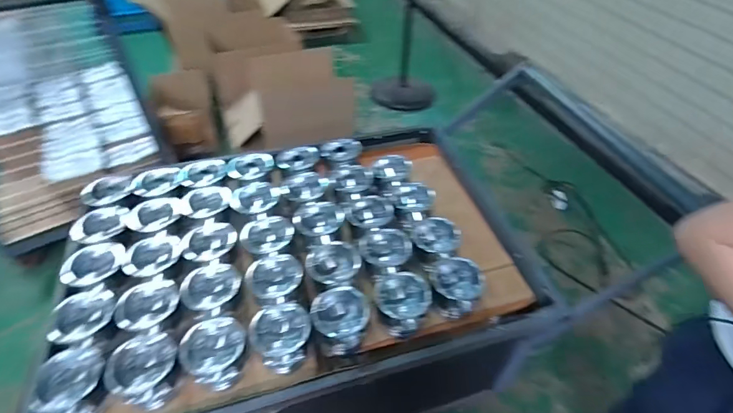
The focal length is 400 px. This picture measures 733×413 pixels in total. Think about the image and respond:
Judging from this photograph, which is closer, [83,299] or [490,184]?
[83,299]

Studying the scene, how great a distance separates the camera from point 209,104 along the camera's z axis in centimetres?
219.9

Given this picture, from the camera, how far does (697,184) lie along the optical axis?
2157mm

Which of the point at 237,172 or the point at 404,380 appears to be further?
the point at 404,380

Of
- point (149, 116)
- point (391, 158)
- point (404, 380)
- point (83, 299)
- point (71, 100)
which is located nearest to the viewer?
point (83, 299)

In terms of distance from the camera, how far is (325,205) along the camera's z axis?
1.035 m

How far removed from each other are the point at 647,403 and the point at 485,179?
4.146 ft

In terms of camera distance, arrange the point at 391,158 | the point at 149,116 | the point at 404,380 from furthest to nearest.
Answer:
the point at 149,116, the point at 404,380, the point at 391,158

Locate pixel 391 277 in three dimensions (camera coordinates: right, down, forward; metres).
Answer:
(0.056, 0.158, 0.885)

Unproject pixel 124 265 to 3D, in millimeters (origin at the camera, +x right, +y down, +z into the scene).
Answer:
(-537, 131, 878)

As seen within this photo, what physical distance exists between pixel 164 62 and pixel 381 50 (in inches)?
55.82

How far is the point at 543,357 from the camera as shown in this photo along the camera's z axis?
4.801 ft

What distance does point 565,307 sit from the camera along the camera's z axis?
888mm

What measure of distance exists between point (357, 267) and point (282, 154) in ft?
1.548

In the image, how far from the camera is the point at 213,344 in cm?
79.2

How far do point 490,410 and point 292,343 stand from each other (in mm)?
930

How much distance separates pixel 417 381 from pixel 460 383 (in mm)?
150

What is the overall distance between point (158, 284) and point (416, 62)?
2.184 m

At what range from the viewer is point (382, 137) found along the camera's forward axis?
1.345 meters

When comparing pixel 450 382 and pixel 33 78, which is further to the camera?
pixel 33 78

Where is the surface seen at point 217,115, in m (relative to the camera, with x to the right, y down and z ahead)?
(-0.849, -0.519, 2.249)

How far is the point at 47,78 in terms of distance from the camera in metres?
2.021

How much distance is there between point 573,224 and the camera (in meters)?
2.043
